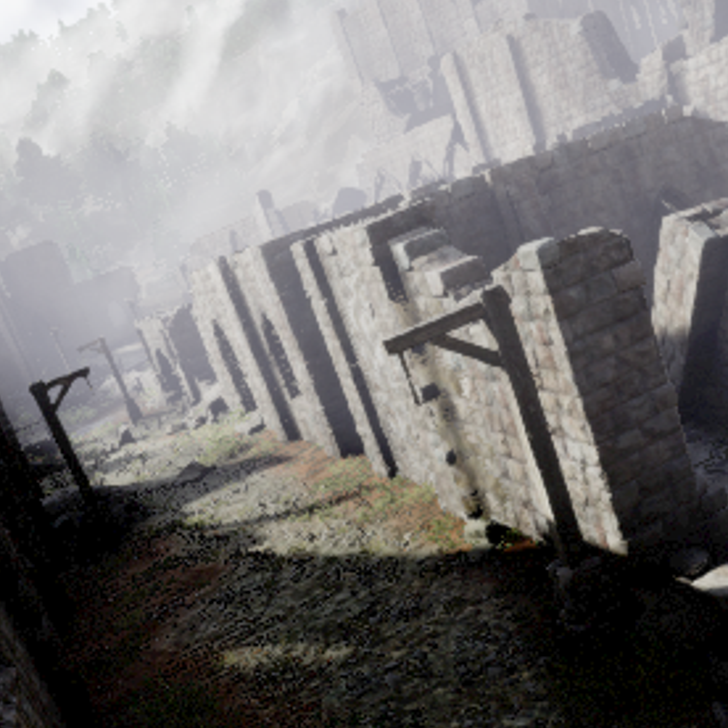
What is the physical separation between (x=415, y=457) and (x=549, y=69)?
28.5 metres

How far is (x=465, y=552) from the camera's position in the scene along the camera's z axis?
574 inches

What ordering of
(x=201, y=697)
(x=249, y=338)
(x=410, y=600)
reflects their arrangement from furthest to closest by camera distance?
(x=249, y=338) > (x=410, y=600) > (x=201, y=697)

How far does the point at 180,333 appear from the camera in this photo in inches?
1682

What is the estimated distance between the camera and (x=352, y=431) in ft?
79.1

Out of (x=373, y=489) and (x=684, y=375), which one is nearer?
(x=684, y=375)

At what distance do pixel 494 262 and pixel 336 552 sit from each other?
8.64 metres

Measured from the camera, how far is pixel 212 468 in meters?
28.4

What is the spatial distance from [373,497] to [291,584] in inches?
165

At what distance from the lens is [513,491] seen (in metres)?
14.3

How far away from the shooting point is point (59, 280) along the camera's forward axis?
266 feet

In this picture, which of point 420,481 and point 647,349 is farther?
point 420,481

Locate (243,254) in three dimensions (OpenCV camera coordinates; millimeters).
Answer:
(-3526, -3152, 25728)

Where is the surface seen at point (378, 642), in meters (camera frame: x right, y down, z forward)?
(0.24, 4.26, 12.49)

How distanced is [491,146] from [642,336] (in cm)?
3871

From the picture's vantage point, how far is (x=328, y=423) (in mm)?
23860

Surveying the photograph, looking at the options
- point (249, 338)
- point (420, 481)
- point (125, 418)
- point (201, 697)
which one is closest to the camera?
point (201, 697)

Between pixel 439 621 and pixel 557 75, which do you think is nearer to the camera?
pixel 439 621

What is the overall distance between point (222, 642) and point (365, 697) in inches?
158

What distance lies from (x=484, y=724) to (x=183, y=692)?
457cm

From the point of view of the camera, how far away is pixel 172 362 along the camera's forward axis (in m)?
43.2

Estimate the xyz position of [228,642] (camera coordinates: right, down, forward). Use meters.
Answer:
(-2.32, 4.83, 14.22)

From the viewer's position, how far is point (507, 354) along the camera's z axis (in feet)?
31.8
